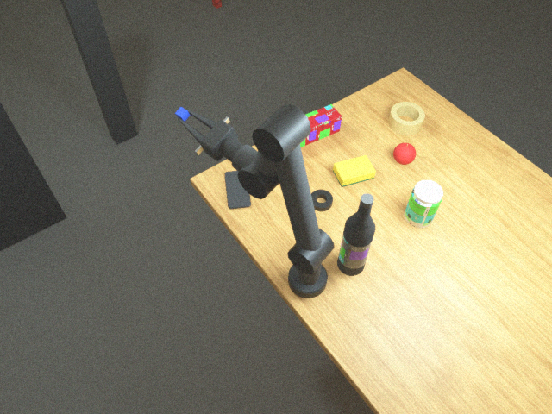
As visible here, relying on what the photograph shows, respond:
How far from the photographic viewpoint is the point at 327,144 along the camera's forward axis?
165.8 centimetres

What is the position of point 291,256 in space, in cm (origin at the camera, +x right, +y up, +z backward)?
(3.7, -12.1, -122.2)

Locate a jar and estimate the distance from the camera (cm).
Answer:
[423, 203], 137.5 cm

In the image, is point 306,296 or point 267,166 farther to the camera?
point 306,296

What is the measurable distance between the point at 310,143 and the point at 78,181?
150.4cm

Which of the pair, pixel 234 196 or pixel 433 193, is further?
pixel 234 196

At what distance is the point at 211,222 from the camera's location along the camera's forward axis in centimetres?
247.9

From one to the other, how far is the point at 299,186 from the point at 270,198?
1.577 feet

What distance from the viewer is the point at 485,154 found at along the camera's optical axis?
163.5 cm

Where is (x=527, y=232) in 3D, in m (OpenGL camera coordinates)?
(0.731, -0.074, -1.458)

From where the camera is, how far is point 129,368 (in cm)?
204.9

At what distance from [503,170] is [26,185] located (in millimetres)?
1918

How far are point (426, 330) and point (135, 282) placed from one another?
4.696ft

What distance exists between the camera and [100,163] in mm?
2700

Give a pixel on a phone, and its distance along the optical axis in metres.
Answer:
[235,191], 1.529 metres

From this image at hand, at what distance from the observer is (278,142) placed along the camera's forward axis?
0.938 meters

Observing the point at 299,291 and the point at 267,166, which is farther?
the point at 299,291

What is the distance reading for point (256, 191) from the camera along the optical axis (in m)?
1.085

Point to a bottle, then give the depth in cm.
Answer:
[357,238], 122.0 cm

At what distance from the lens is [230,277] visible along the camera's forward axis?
2.299 meters
